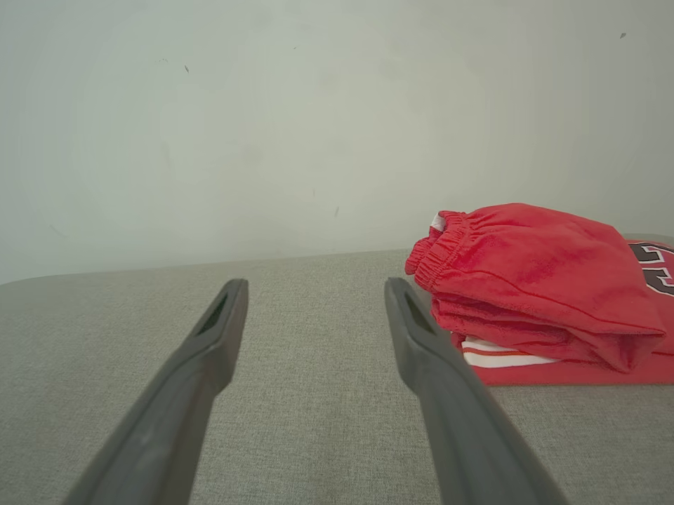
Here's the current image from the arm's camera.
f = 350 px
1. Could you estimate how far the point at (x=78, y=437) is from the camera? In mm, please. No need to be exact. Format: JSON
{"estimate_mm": 236}
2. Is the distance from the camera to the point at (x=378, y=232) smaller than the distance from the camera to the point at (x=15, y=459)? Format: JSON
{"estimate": false}
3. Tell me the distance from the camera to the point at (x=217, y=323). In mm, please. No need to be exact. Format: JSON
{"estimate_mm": 86}
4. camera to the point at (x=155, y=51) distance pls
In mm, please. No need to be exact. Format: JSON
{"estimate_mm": 461}
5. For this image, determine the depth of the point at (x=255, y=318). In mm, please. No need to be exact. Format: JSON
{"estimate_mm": 326}
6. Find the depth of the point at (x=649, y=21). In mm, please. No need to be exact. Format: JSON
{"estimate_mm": 387}
